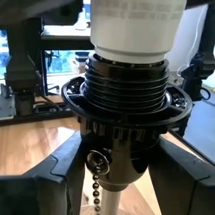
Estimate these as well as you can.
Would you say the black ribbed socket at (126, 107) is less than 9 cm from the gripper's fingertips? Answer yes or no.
Yes.
